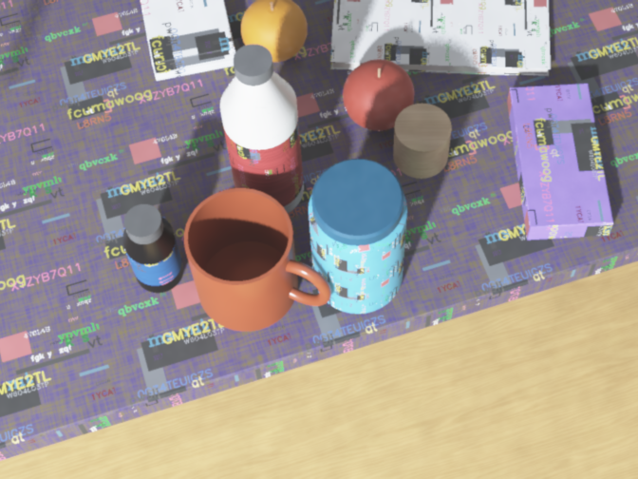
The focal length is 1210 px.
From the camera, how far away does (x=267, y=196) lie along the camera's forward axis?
3.206ft

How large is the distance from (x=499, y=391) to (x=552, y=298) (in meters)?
0.17

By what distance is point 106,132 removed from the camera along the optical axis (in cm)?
112.0

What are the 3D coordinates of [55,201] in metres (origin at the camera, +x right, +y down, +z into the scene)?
(-0.238, -0.035, 1.088)

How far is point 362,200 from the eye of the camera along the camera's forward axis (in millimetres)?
920

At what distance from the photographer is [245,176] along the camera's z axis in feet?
3.33

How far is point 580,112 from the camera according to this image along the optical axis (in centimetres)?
108.6

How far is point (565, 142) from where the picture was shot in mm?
1072

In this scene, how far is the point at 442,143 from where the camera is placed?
1049 mm

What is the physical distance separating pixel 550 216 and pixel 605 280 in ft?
2.57

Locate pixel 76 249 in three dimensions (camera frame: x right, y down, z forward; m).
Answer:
(-0.214, 0.009, 1.065)

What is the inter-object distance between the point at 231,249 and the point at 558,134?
30.9 centimetres

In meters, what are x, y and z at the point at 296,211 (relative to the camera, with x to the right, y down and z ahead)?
(-0.020, -0.025, 1.076)

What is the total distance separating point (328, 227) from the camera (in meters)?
0.91

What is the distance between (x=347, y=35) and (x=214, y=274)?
0.27 m

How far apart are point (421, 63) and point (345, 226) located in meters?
0.28

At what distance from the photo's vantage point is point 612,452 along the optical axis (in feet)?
5.46

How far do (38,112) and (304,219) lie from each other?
276 millimetres
